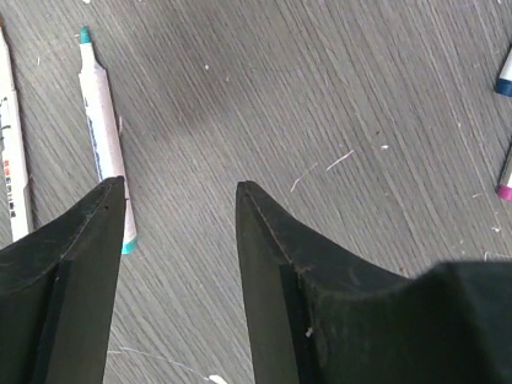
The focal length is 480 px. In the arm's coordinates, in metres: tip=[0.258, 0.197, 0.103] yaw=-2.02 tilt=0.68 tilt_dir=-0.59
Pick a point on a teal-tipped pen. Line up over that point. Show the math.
Teal-tipped pen: pixel (101, 126)
Where the gripper would land: (161, 131)
Offset right in the image ≈ -0.028 m
Offset up in the image ≈ 0.004 m
Image right, in the arm's axes = (cos(yaw), sin(yaw)) = (cos(-2.02), sin(-2.02)) = (-0.434, -0.901)
Image up, in the arm's axes = (-sin(yaw), cos(yaw)) = (0.901, -0.434)
Move = offset right * image right + offset up * image up = -0.028 * (-0.434, -0.901) + 0.004 * (0.901, -0.434) = (0.016, 0.023) m
Target = tip + move = (0.258, 0.197) + (0.016, 0.023) = (0.274, 0.220) m
Distance to move = sqrt(0.016^2 + 0.023^2) = 0.028 m
Lined up before moving (within 0.02 m)? 0.028 >= 0.02, so no
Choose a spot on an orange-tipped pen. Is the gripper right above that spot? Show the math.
Orange-tipped pen: pixel (9, 139)
Where the gripper would land: (161, 131)
Offset right in the image ≈ -0.071 m
Offset up in the image ≈ -0.001 m
Image right, in the arm's axes = (cos(yaw), sin(yaw)) = (cos(-2.02), sin(-2.02)) = (-0.434, -0.901)
Image up, in the arm's axes = (-sin(yaw), cos(yaw)) = (0.901, -0.434)
Move = offset right * image right + offset up * image up = -0.071 * (-0.434, -0.901) + (-0.001) * (0.901, -0.434) = (0.030, 0.064) m
Target = tip + move = (0.258, 0.197) + (0.030, 0.064) = (0.288, 0.261) m
Distance to move = sqrt(0.030^2 + 0.064^2) = 0.071 m
Lined up (within 0.02 m)? 0.071 >= 0.02, so no
